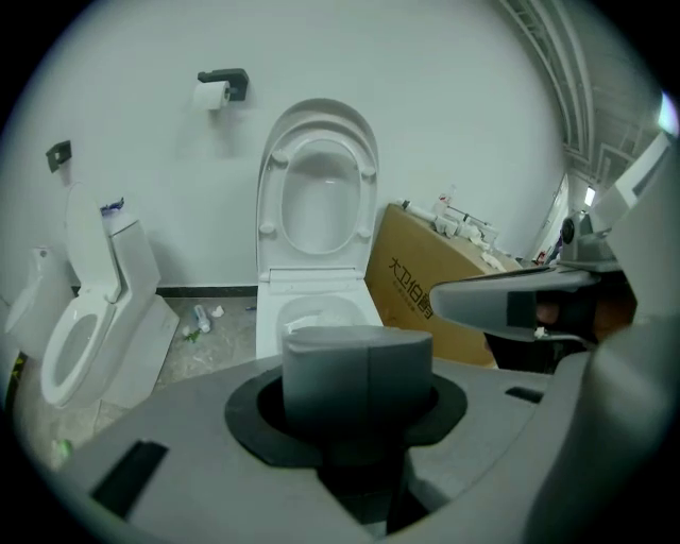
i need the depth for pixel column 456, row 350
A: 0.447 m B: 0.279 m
A
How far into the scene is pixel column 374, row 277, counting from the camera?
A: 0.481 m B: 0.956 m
B
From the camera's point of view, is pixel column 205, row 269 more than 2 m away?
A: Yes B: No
B
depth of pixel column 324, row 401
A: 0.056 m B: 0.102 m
A
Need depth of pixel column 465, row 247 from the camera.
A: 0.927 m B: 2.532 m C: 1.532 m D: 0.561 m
D
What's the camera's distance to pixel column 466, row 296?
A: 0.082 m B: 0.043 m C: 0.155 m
A
